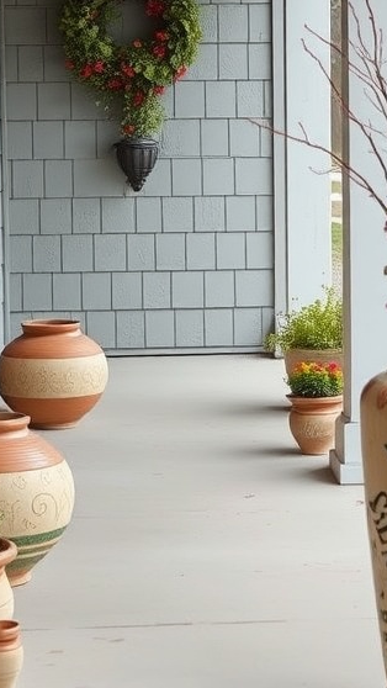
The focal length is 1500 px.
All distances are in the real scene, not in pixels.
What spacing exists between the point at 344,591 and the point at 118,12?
16.5 ft

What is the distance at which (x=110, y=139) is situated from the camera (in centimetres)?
859

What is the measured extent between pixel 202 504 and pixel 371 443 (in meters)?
2.23

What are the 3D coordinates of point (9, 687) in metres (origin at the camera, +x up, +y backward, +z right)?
(-0.76, -3.41, -0.41)

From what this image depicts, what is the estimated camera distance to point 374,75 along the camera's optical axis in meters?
5.39

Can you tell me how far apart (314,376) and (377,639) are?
2408mm

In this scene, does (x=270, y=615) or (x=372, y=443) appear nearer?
(x=372, y=443)

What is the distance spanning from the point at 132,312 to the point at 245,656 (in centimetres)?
525

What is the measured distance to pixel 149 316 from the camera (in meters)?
8.78

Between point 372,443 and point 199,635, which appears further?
point 199,635

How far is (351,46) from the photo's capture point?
531 centimetres

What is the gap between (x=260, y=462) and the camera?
19.4 feet

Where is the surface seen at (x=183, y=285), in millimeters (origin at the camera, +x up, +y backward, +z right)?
(341, -8756, -61)

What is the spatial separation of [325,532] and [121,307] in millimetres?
4103

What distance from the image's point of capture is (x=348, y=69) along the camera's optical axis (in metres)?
5.28

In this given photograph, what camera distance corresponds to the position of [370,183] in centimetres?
545

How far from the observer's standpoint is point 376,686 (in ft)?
11.1

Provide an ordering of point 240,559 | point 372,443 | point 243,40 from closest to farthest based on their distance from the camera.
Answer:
1. point 372,443
2. point 240,559
3. point 243,40

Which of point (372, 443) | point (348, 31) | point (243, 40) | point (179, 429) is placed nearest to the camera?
point (372, 443)

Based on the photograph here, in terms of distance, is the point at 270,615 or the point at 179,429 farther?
the point at 179,429

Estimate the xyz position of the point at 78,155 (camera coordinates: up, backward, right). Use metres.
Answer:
(1.08, -8.61, -0.66)

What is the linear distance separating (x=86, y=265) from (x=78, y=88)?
1.02 m

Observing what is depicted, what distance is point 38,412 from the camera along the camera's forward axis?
649 cm
